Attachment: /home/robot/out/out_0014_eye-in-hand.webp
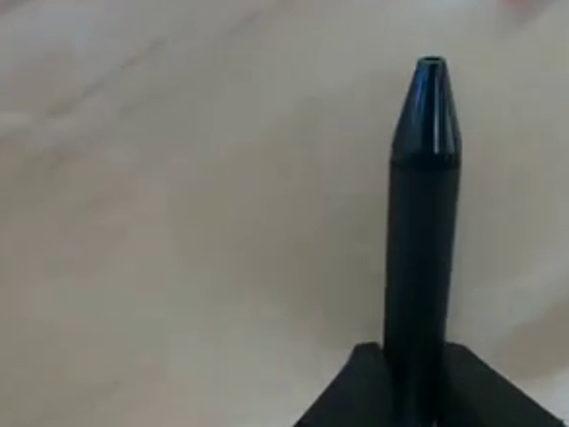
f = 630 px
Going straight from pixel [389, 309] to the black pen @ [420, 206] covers 1.9 centimetres.
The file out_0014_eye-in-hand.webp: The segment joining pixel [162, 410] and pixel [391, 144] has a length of 6.4 centimetres.
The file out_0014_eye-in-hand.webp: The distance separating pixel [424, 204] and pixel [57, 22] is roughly 5.6 centimetres.
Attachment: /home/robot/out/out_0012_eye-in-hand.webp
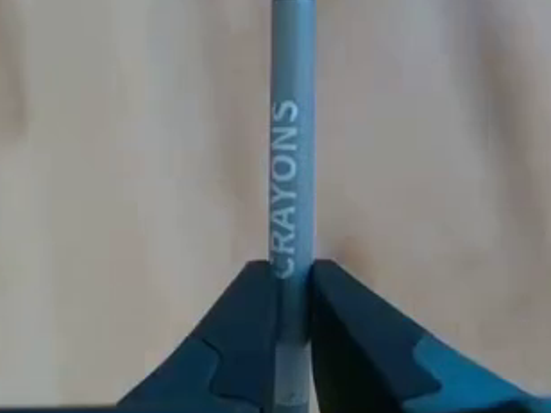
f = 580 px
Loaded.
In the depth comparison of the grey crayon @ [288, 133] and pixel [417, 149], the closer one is the grey crayon @ [288, 133].
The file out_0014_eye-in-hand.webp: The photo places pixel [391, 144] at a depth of 9.8 centimetres.
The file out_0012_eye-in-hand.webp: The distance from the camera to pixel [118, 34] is 23.8 centimetres.
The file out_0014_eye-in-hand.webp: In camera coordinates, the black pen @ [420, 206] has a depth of 9.1 centimetres.
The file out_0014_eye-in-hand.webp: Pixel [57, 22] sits 9.0 centimetres from the camera.
